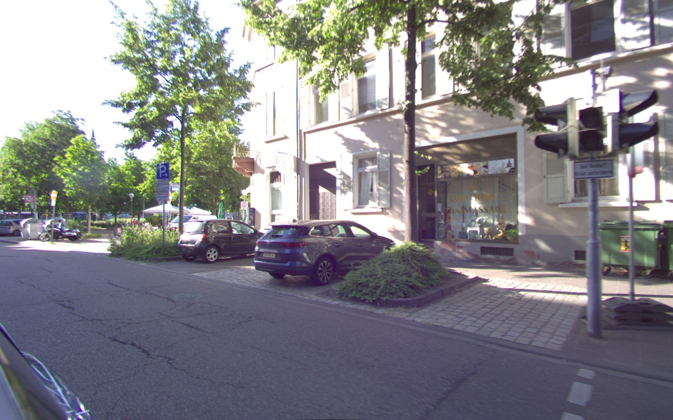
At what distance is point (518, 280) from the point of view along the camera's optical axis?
8.69m

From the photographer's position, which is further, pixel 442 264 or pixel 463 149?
pixel 463 149

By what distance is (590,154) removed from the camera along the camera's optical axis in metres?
10.0

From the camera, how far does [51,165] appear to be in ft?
97.5

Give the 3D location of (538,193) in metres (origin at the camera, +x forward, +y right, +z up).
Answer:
(10.39, 6.16, 0.45)

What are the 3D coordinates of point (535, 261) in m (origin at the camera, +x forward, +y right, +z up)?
(10.36, 6.04, -1.52)

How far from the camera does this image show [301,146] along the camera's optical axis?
1693cm

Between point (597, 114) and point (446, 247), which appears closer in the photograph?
point (597, 114)

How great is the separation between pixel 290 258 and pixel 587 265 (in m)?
8.18

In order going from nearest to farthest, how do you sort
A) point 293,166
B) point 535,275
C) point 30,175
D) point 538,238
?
point 535,275, point 538,238, point 293,166, point 30,175

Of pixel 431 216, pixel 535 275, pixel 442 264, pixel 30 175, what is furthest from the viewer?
pixel 30 175

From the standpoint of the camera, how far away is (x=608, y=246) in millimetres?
8655

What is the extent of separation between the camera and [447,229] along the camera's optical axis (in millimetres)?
13038

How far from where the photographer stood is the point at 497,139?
36.8 feet

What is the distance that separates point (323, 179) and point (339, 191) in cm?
139

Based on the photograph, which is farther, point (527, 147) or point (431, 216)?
point (431, 216)

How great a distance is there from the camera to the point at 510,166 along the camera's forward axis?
10976mm

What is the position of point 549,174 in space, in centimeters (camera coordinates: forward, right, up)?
(1019, 636, 97)

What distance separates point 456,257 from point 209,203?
28.6m

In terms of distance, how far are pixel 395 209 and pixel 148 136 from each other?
11467 millimetres

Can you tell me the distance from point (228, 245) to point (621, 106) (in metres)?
11.0

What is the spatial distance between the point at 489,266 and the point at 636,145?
7.58 metres

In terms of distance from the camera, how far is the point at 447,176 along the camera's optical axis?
12283mm
